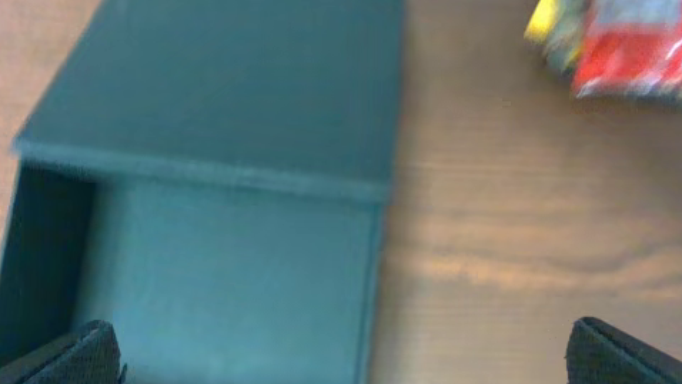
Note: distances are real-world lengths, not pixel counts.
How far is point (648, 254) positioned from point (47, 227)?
378mm

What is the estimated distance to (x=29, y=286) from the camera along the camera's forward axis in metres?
0.255

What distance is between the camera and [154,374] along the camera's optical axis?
0.994ft

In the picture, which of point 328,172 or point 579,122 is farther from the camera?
point 579,122

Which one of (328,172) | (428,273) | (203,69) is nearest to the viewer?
(328,172)

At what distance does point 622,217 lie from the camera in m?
0.310

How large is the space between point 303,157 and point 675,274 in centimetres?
26.0

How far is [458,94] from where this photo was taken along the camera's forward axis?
0.320 m

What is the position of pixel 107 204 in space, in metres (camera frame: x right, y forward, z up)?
(-0.160, 0.315, -0.009)

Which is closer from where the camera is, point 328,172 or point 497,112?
point 328,172

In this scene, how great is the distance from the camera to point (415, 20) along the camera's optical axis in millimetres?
326

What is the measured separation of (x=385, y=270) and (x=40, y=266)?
0.683 feet

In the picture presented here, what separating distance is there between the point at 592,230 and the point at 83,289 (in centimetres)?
34.3

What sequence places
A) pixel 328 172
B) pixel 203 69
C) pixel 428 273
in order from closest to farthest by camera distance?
pixel 328 172 < pixel 203 69 < pixel 428 273

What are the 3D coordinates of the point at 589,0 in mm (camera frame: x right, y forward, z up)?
(149, 275, 115)

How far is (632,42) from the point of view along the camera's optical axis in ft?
0.860

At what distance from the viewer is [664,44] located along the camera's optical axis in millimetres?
260

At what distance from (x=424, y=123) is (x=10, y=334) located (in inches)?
10.82

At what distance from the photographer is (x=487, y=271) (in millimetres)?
308

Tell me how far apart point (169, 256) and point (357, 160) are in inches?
6.25

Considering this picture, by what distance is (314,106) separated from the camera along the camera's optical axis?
244 millimetres

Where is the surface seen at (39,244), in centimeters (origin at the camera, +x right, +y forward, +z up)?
(-17.2, 26.1, -3.0)

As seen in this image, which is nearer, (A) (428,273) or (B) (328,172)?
(B) (328,172)
